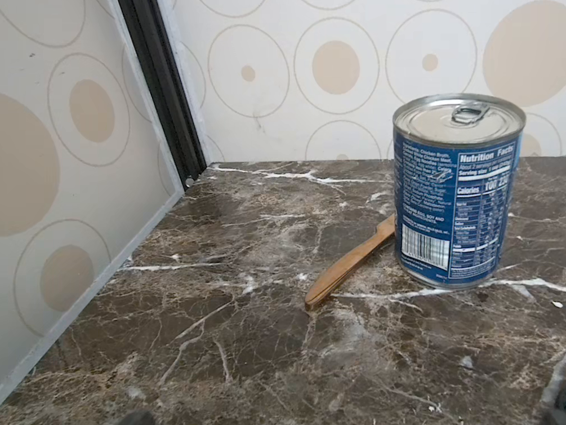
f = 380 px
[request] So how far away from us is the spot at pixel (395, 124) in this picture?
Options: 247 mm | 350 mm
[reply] 247 mm
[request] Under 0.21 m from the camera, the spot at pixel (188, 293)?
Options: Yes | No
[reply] No
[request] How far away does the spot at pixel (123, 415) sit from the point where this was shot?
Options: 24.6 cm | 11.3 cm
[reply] 24.6 cm
